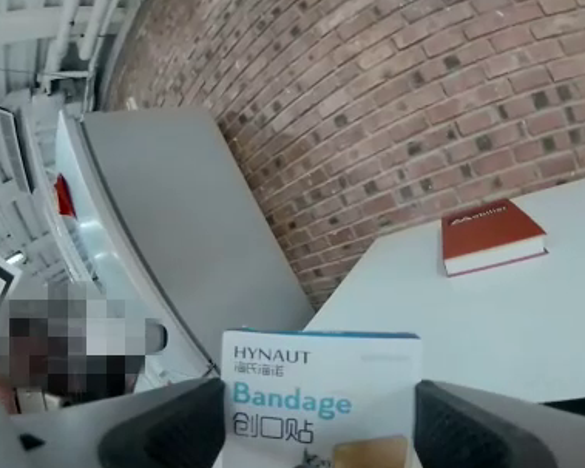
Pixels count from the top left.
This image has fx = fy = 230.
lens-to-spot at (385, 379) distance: 70 mm
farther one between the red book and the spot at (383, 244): the spot at (383, 244)
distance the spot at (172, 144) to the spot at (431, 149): 832 mm
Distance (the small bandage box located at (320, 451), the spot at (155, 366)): 1162 mm
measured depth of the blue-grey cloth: not in view
